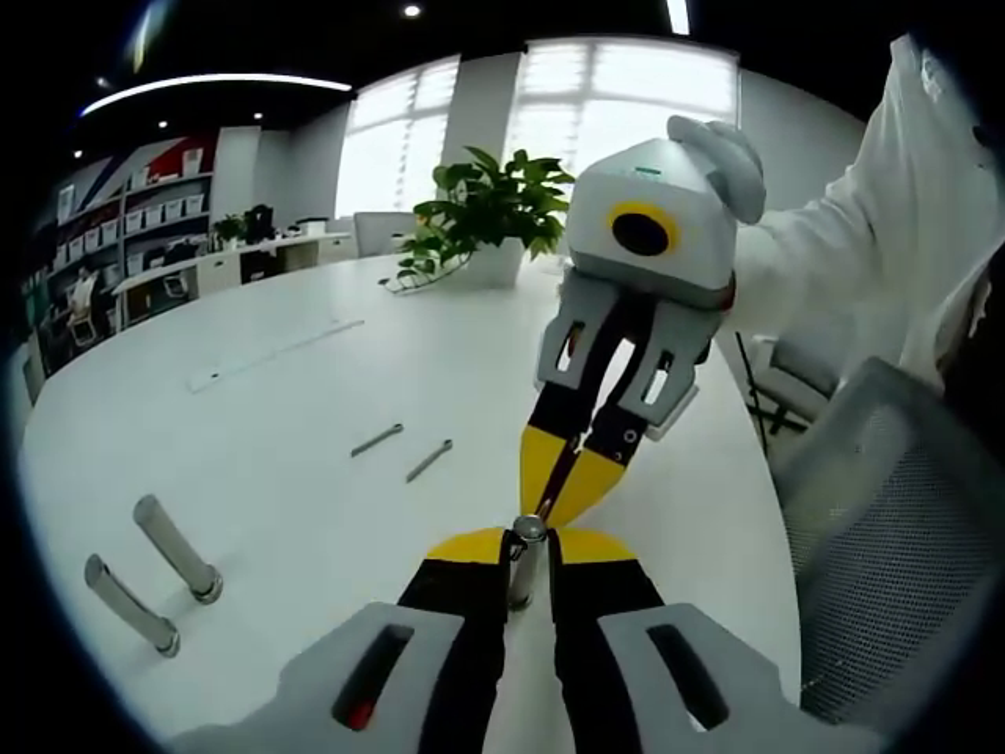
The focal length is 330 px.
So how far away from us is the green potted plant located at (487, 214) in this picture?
27.3 inches.
